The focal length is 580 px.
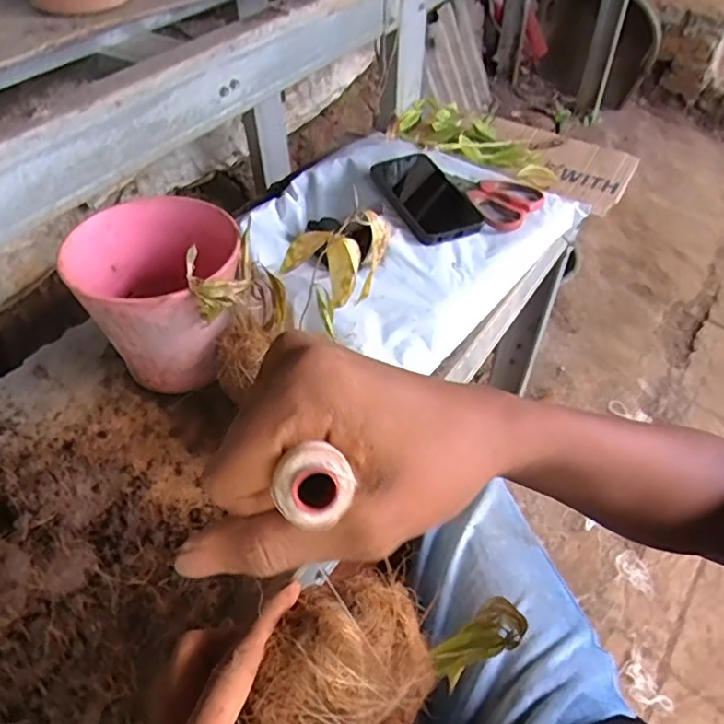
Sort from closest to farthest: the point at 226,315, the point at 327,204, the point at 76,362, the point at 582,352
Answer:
the point at 226,315 → the point at 76,362 → the point at 327,204 → the point at 582,352

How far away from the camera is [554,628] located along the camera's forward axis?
19.97 inches

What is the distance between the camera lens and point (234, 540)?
6.91 inches

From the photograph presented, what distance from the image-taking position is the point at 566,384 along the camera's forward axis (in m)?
1.35

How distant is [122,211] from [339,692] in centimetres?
48.3

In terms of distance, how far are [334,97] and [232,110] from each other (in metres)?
0.90

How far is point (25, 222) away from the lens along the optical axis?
1.601ft

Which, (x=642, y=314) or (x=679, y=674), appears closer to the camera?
(x=679, y=674)

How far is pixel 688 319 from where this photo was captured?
5.148 feet

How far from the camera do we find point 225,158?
1231mm

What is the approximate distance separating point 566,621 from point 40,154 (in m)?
0.60

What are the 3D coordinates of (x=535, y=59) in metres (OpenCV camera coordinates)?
(0.640, -1.116, 2.144)

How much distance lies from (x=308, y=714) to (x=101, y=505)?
32.3 centimetres

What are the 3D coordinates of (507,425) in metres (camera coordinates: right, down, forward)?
(0.055, 0.024, 0.220)

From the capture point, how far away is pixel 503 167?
2.937ft

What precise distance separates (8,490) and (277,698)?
34.6cm

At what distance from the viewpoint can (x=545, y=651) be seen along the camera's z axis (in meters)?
0.49

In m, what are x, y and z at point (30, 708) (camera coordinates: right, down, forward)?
(-0.222, 0.233, 0.390)

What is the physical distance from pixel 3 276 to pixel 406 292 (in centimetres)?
71.5

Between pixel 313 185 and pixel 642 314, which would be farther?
pixel 642 314

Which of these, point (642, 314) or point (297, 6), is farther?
point (642, 314)

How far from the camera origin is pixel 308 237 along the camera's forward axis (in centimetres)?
51.2

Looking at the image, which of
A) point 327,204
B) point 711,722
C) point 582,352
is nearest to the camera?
point 327,204
